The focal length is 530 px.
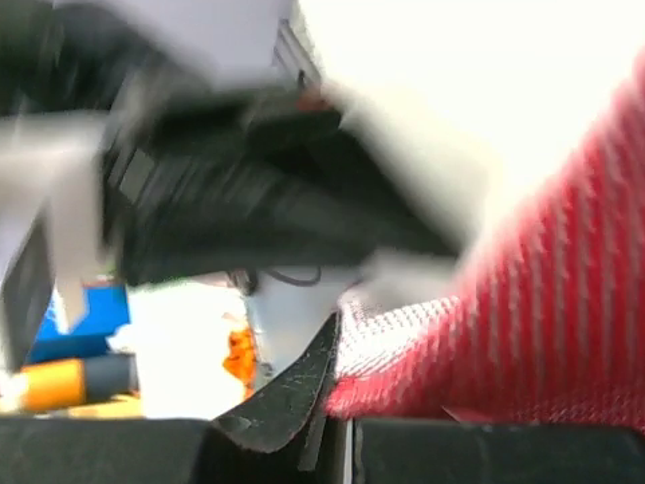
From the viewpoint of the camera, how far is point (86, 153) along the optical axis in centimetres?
17.4

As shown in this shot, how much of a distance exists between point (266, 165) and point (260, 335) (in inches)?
33.75

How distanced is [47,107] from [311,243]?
120 millimetres

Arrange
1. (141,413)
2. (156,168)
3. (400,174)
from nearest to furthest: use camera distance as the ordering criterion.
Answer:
(156,168)
(400,174)
(141,413)

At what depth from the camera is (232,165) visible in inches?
7.55

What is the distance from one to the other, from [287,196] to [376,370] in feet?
0.37

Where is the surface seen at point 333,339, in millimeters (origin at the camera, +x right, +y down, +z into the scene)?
(3, 22, 118)

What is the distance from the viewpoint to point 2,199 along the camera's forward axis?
0.543ft

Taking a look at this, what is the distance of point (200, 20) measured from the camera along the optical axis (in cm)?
77.6

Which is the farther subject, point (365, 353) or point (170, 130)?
point (170, 130)

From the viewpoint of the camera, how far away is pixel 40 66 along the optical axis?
0.703 ft

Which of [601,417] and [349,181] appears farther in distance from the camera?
[349,181]

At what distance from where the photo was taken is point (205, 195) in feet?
0.59

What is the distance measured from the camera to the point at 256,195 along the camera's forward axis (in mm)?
191

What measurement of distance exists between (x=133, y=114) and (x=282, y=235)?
63 millimetres

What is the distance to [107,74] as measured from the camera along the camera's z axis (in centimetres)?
21.9

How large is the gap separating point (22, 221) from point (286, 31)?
0.69 metres

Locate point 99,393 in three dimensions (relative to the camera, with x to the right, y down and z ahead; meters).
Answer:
(-1.091, 0.747, 2.674)

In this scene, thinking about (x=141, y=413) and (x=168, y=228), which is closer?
(x=168, y=228)

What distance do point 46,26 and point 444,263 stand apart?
181 millimetres

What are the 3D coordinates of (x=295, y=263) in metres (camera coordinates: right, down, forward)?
(-0.010, 0.008, 0.205)

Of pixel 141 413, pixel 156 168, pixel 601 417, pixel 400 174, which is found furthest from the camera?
pixel 141 413

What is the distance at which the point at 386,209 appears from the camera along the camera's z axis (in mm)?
215
